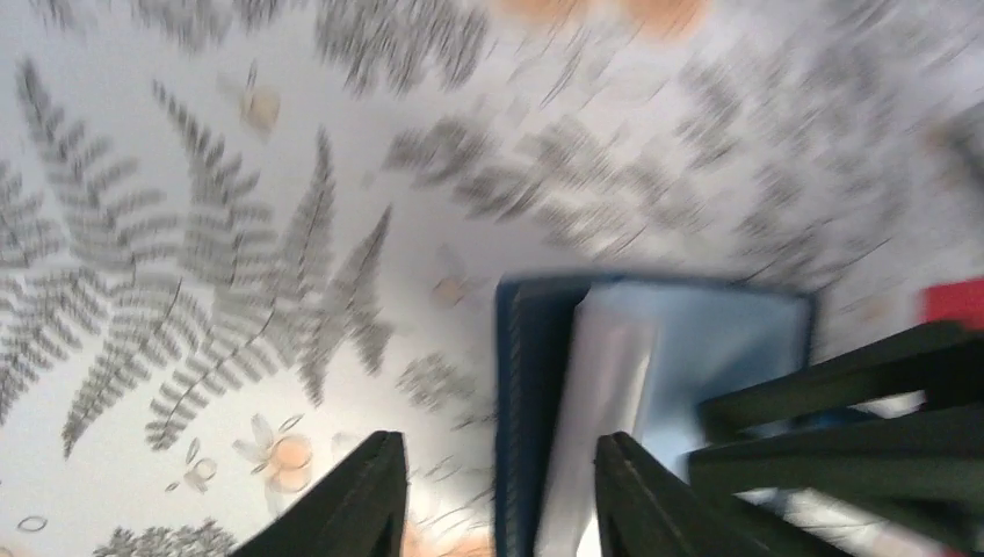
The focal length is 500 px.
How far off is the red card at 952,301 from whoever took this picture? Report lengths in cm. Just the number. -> 19.5
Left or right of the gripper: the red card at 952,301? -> right
